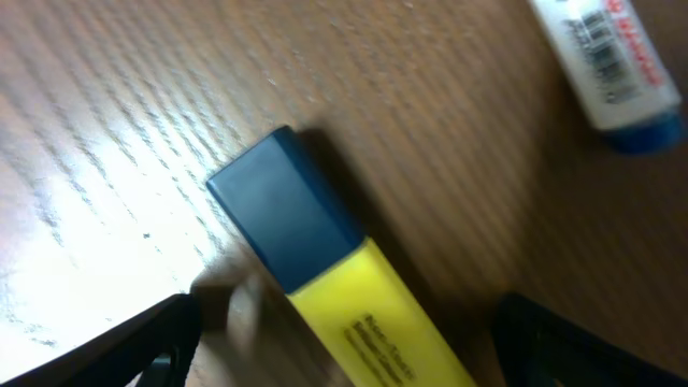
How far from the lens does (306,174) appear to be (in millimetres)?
77

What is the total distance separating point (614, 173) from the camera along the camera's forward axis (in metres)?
0.093

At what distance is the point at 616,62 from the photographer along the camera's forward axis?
7.7cm

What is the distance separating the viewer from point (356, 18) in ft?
0.294

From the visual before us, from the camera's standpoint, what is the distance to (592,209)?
0.308 feet

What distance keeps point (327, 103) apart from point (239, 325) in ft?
0.218

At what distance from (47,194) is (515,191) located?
0.128 meters

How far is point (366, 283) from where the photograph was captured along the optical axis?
80 mm

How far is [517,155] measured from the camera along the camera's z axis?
93mm

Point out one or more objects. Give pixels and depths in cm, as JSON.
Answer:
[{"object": "yellow highlighter", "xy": [366, 312], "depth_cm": 8.1}]

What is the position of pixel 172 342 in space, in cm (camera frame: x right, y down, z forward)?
(-4.1, 3.6, 8.4)

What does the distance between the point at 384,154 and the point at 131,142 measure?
6.8 cm

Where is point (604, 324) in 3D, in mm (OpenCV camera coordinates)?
(74, 37, 97)

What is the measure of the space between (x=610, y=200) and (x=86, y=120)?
0.143 m

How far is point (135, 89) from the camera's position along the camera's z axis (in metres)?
0.092
